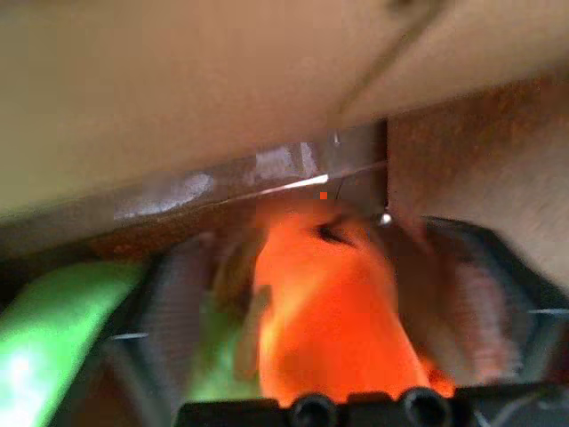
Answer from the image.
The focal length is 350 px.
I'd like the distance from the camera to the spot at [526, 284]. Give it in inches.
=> 2.7
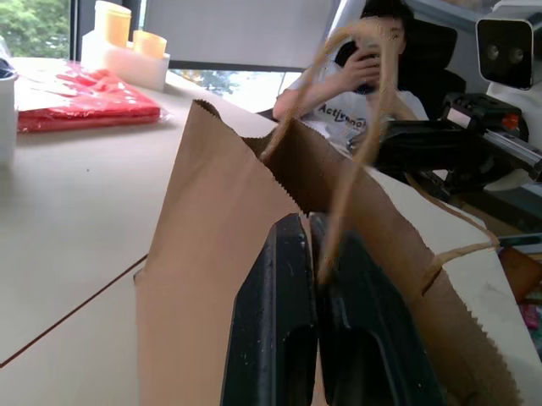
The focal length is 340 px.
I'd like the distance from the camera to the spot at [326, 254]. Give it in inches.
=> 2.7
